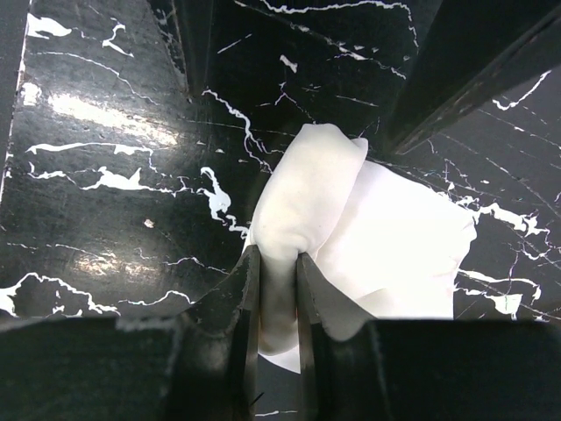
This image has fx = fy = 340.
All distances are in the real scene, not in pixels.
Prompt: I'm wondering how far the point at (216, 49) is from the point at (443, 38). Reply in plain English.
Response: approx 8.0 cm

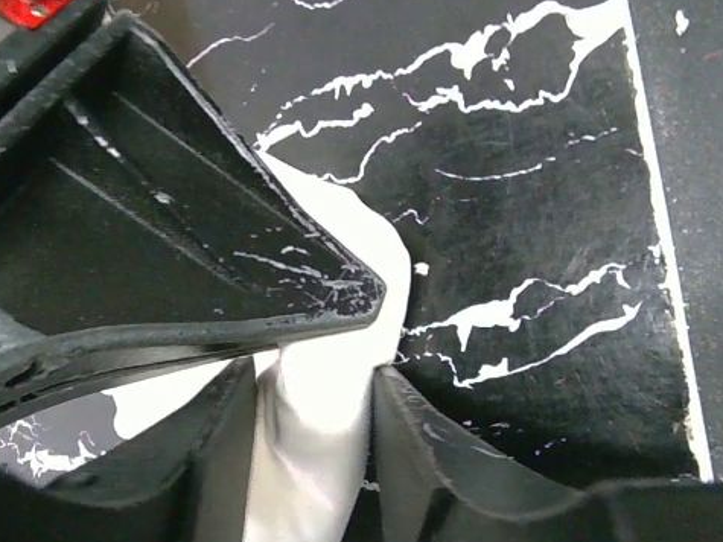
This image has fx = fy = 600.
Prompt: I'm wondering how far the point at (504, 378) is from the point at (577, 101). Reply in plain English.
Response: approx 6.3 cm

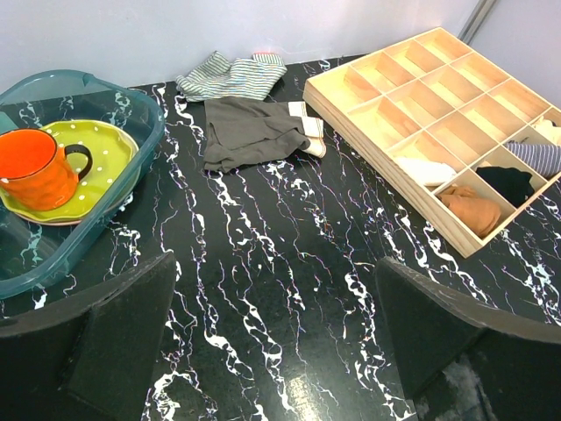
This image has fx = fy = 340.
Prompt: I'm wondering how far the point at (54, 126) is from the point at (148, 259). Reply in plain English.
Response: approx 28.4 cm

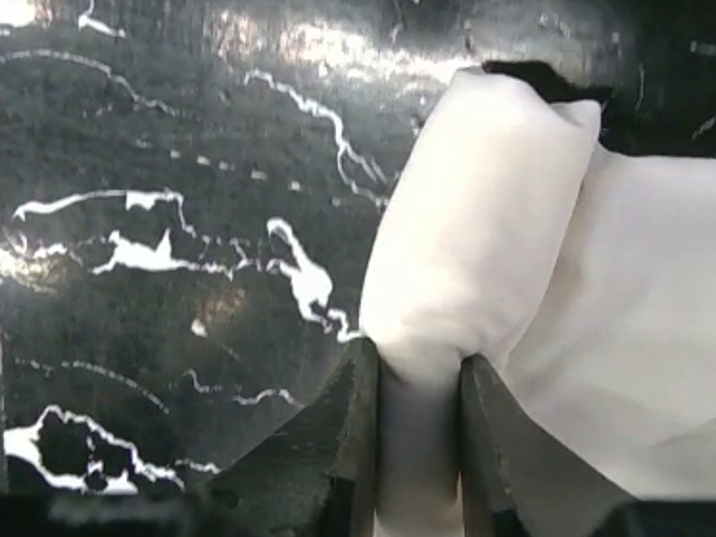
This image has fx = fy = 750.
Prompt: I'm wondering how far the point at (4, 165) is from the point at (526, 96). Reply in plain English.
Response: approx 11.8 cm

